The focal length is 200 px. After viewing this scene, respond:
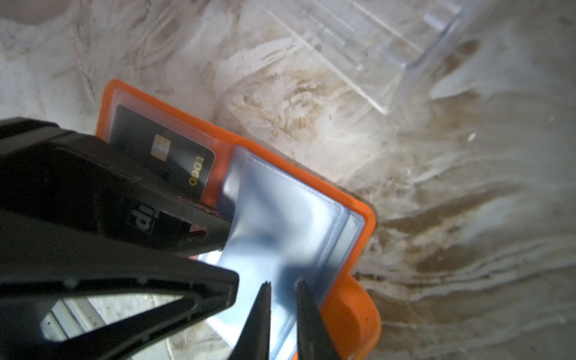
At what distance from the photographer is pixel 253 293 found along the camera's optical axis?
0.107m

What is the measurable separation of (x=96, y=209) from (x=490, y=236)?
6.20 inches

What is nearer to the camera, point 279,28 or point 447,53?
point 447,53

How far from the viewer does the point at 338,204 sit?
8.9cm

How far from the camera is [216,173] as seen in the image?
4.15 inches

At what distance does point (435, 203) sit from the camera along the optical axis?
0.259ft

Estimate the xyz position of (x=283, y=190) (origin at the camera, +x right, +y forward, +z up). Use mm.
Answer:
(0, 98, -6)

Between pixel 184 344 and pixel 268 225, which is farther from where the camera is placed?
pixel 184 344

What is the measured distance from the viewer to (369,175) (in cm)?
8.8

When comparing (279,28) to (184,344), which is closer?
(279,28)

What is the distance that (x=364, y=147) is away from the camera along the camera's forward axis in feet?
0.290

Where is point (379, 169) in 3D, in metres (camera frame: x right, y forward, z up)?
(0.041, 0.086, 0.004)

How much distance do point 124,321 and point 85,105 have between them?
0.196m

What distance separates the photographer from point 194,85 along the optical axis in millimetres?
126

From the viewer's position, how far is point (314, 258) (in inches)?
3.68

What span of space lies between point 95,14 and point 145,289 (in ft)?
0.731

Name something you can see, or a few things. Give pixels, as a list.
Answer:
- clear sleeve (280, 218)

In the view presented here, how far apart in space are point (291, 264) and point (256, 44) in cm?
10.8
